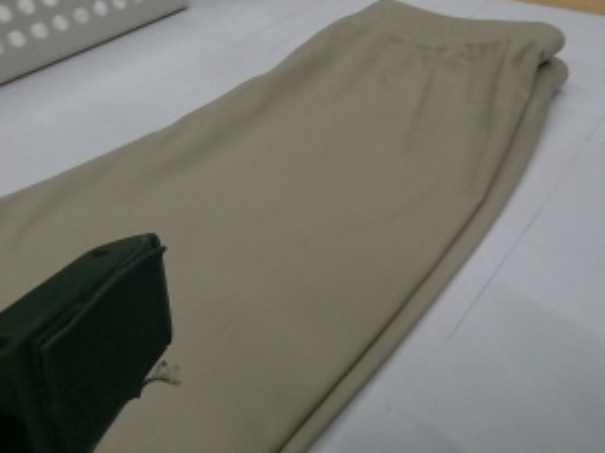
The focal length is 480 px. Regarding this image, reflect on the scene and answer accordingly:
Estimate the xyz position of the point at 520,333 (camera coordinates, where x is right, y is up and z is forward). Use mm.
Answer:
(71, -35, 148)

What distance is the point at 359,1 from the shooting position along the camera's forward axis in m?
0.379

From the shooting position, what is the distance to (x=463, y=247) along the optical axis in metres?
0.178

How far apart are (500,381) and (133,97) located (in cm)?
26.2

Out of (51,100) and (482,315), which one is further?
(51,100)

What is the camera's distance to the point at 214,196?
22.0 centimetres

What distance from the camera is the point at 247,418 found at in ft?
0.461

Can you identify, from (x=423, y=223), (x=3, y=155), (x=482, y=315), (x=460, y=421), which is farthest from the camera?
(x=3, y=155)

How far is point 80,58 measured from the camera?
35.7 cm

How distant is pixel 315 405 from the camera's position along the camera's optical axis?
14.2cm

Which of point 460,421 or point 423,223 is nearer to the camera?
point 460,421

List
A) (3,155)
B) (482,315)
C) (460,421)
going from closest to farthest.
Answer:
(460,421), (482,315), (3,155)

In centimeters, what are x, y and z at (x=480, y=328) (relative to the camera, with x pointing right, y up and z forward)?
(5.9, -3.4, 15.2)

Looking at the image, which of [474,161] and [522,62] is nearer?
[474,161]

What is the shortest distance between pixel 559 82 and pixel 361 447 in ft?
0.715

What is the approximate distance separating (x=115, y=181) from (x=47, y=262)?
0.172ft

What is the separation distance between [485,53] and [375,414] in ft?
0.719

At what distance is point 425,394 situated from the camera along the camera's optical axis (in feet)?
0.457

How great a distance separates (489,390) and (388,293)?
4.6 centimetres

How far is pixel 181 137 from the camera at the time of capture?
0.262 meters

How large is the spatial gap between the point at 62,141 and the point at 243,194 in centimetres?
12.2

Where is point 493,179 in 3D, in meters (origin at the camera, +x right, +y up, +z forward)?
(0.085, 0.021, 0.204)

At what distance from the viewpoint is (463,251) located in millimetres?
176
